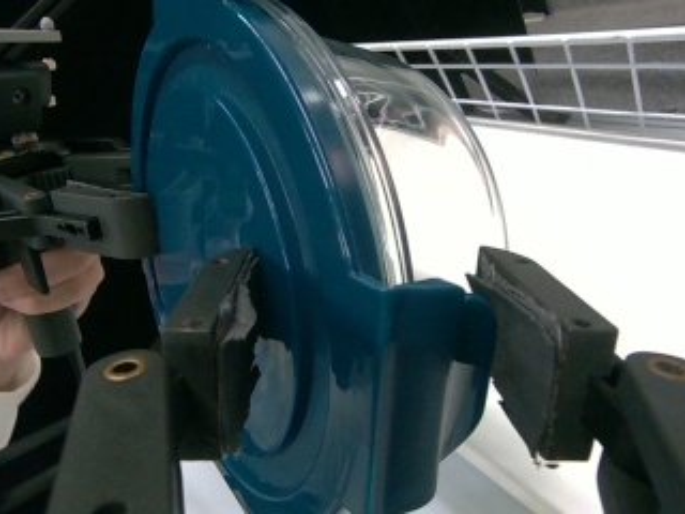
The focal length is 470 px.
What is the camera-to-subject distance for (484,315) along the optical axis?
8.8cm

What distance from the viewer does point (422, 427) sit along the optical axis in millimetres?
84

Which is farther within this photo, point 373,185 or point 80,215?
point 80,215

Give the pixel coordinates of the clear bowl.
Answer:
(431, 183)

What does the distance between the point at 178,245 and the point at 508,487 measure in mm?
287

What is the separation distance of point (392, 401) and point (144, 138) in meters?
0.150

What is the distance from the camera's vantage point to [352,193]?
0.083 metres

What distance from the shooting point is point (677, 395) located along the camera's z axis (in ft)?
0.207

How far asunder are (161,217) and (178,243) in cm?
1.7

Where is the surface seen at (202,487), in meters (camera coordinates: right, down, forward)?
(-0.148, 0.243, 0.483)

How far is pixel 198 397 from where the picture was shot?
0.070 meters

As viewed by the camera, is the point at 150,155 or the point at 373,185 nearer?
the point at 373,185

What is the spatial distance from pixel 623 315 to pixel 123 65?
107.9cm

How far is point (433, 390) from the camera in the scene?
8.3 cm

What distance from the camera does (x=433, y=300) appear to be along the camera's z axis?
78 millimetres

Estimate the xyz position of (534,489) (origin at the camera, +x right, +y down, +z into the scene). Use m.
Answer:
(0.130, 0.157, 0.318)

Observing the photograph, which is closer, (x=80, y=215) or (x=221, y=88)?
(x=221, y=88)

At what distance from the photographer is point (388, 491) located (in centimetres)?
8.4
